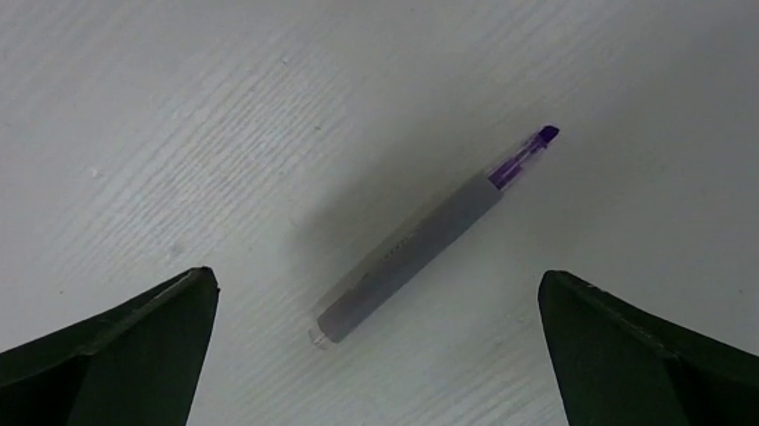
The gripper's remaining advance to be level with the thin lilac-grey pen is 3.3 centimetres.
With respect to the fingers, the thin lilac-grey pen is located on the right.
